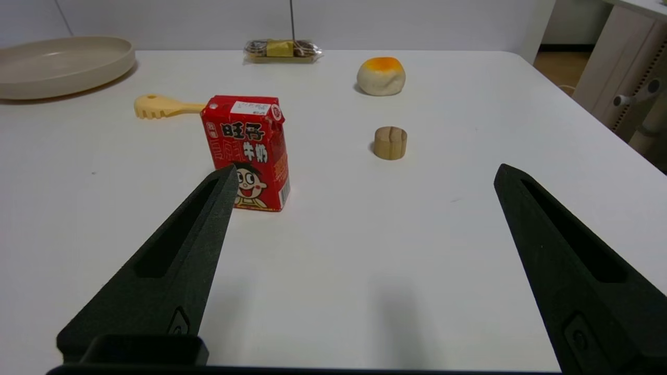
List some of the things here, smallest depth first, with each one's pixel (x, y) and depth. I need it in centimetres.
1. red milk carton: [245, 132], 23.2 cm
2. small wooden cylinder: [390, 142], 32.6 cm
3. toy bread bun: [383, 76], 44.1 cm
4. beige plate: [42, 69], 54.0 cm
5. packaged snack: [265, 50], 55.3 cm

